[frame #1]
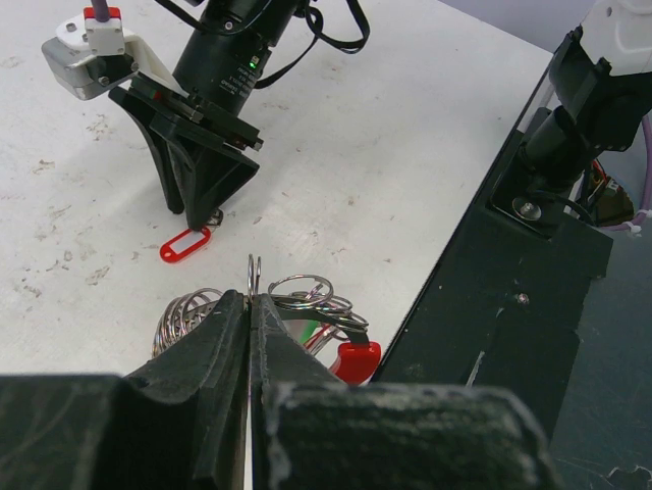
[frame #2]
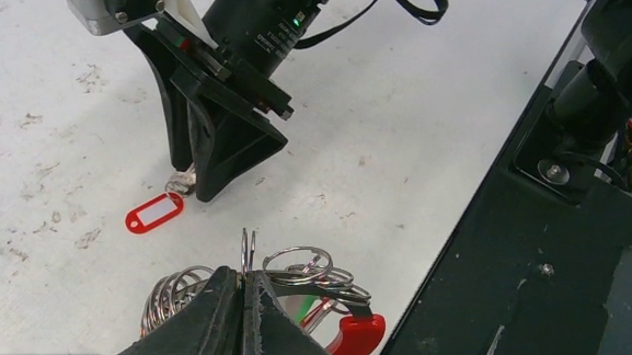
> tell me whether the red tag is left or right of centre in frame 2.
left
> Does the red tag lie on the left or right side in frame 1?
left
